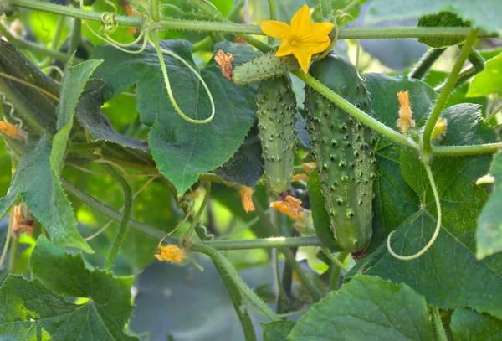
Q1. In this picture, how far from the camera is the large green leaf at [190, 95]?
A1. Roughly 581 millimetres

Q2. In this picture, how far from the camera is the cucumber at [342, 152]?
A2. Roughly 544 millimetres

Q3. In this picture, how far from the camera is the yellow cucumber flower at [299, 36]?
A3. Roughly 522 millimetres

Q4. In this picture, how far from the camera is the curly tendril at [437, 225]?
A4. Roughly 507 millimetres

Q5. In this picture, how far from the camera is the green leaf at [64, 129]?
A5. Roughly 510 millimetres

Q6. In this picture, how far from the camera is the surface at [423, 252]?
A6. Roughly 513 millimetres

